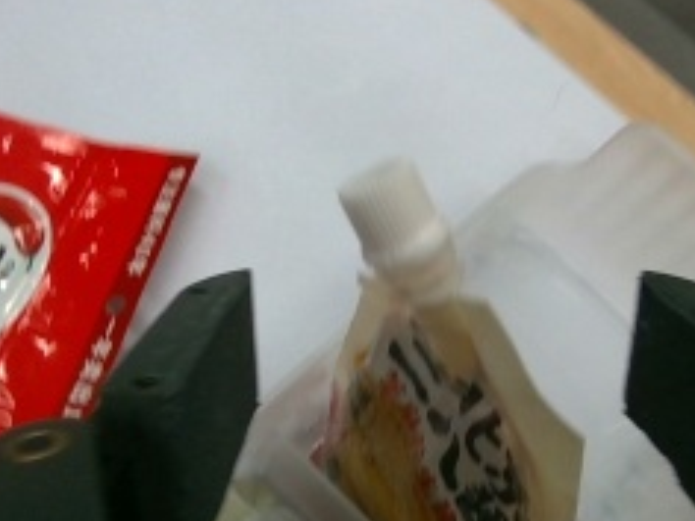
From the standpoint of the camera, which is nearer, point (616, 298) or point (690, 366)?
point (690, 366)

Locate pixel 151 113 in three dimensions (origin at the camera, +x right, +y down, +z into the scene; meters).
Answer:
(-0.095, -0.072, 0.320)

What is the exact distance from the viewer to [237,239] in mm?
297

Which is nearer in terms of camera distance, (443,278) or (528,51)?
(443,278)

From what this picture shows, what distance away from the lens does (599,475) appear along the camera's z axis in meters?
0.280

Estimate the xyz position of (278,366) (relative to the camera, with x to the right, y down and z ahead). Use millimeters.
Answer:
(-29, 45, 274)

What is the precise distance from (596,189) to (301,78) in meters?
0.166

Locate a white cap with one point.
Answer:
(396,219)

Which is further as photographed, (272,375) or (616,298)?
(616,298)

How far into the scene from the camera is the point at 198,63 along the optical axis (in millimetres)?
340

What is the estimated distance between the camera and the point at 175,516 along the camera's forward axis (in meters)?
0.068

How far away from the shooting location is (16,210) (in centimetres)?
28.0

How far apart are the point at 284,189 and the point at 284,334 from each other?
75 millimetres

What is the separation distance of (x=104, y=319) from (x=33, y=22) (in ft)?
0.570

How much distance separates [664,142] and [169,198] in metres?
0.210

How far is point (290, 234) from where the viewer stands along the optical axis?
11.98 inches

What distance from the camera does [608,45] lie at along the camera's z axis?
448 millimetres

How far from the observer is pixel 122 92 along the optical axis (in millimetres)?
322
